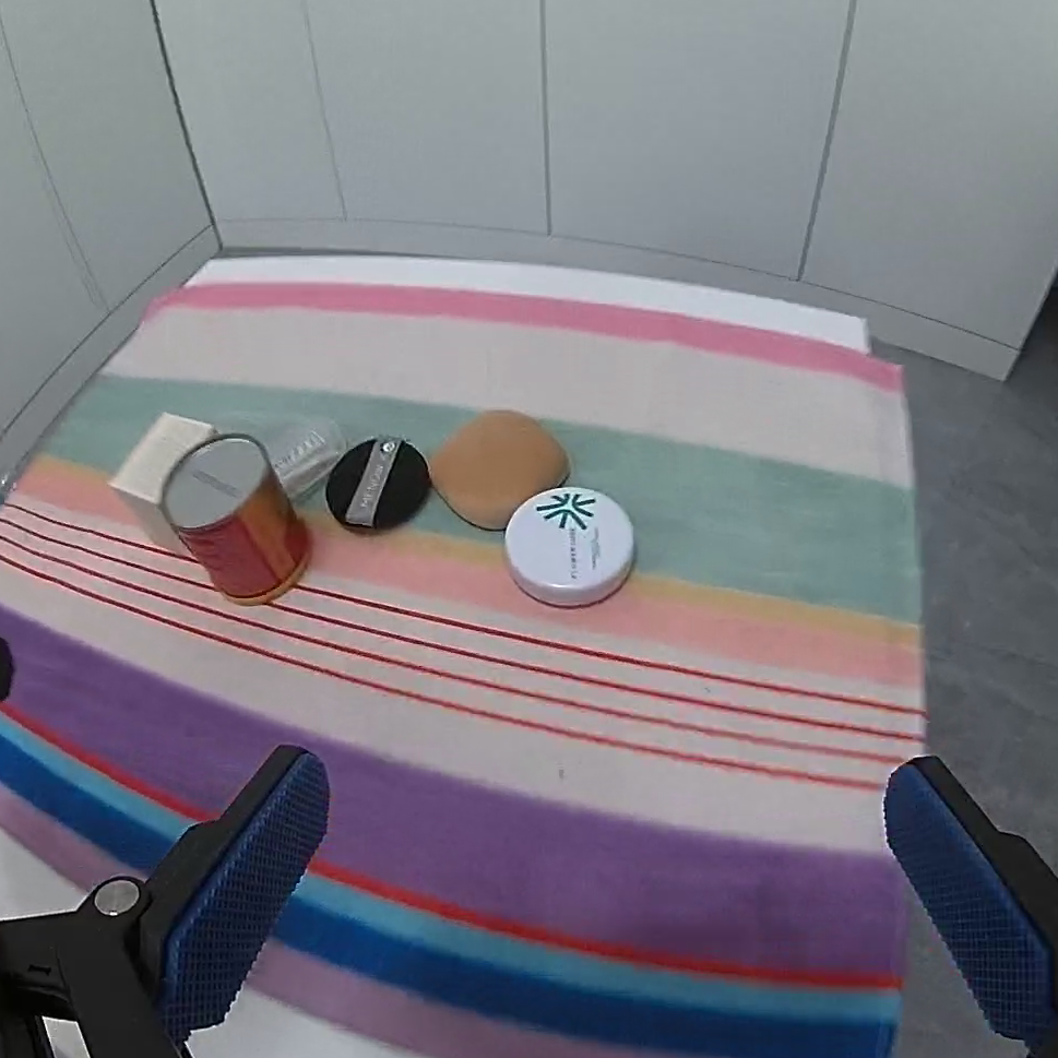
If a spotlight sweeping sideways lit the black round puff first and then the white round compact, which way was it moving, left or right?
Right.

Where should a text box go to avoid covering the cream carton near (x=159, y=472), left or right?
Right.

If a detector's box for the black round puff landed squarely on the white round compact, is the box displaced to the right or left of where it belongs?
Right.

